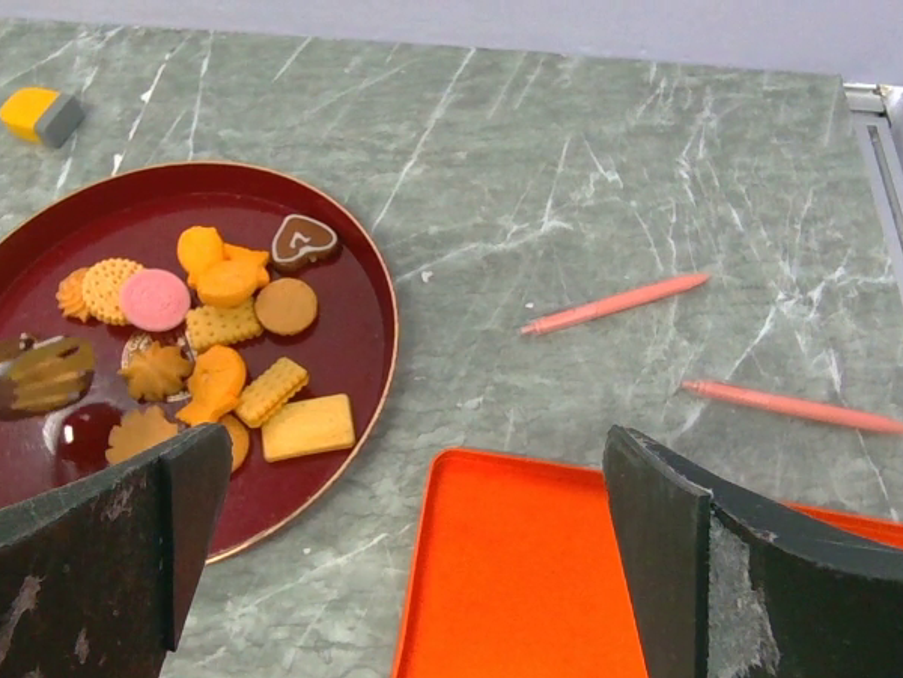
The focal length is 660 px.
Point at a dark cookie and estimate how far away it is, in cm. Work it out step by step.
Position in the image: (303, 241)
Edge pixels: (269, 250), (332, 227)
Apparent size = √((332 - 269)² + (250 - 227)²) = 67 px
Actual size ≈ 4.7 cm
Distance from the camera = focal length · actual size / apparent size = 660 · 4.7 / 67 = 46.3 cm
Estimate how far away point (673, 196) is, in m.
0.504
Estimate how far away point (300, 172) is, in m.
0.515
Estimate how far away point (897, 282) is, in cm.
47.6
